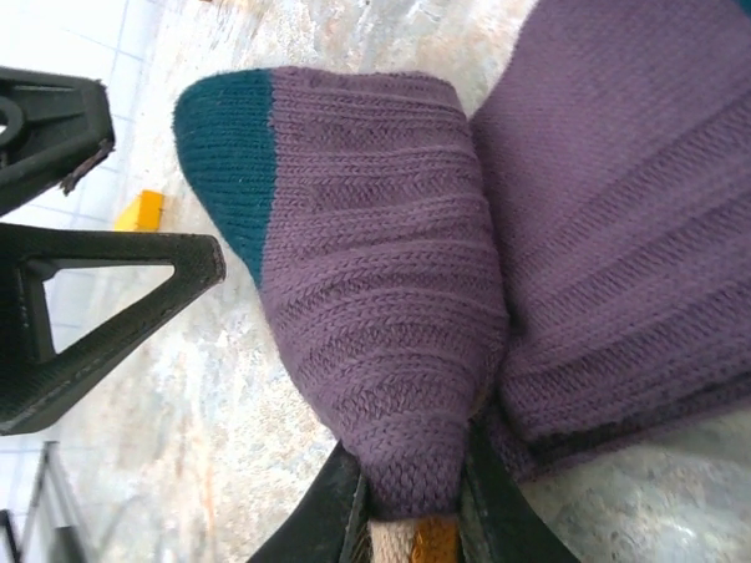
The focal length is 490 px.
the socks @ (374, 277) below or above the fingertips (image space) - above
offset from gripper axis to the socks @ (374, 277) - 0.3 inches left, 1.4 inches up
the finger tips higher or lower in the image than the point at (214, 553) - higher
